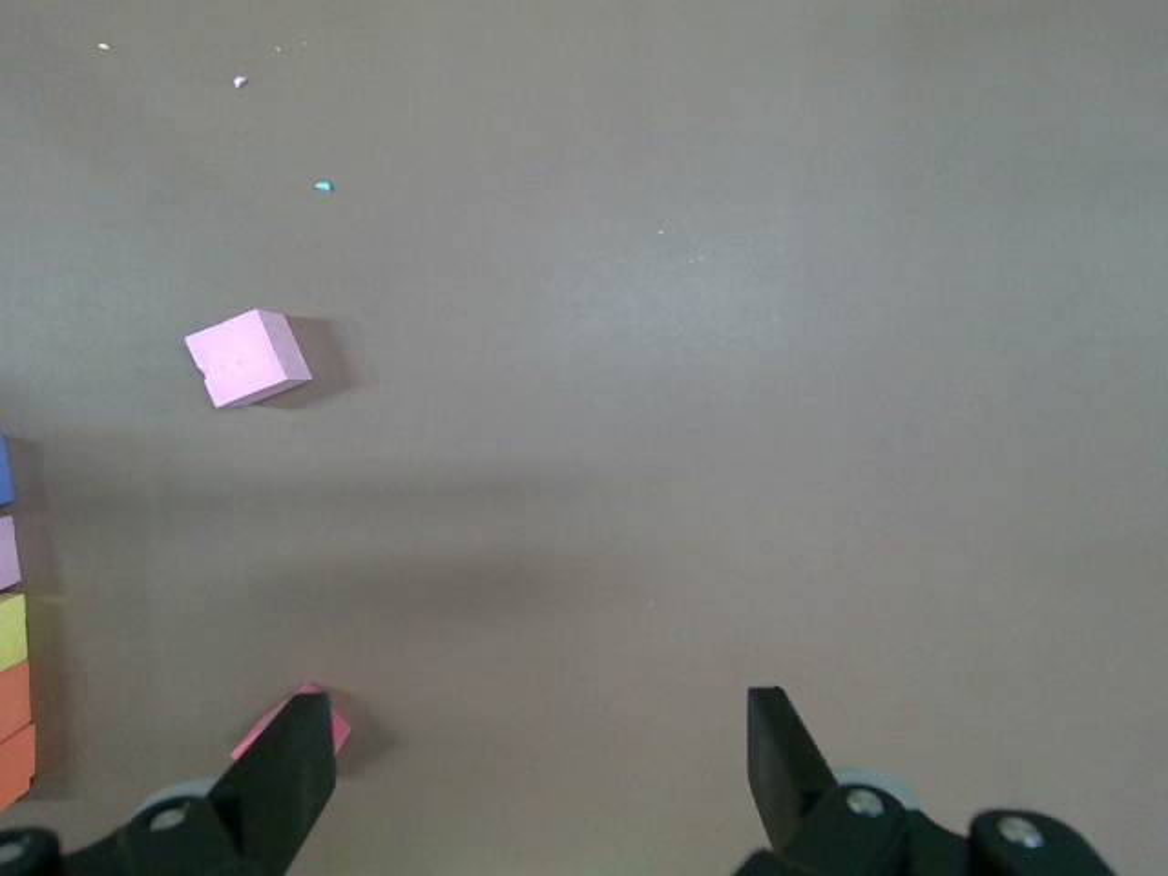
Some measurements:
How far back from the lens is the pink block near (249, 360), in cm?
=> The depth is 54.9 cm.
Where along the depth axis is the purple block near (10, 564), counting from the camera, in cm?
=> I'd estimate 61.1 cm.
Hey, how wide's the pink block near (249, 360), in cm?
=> I'd put it at 7.4 cm.
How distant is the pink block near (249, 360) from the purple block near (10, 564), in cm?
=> I'd say 30.1 cm.
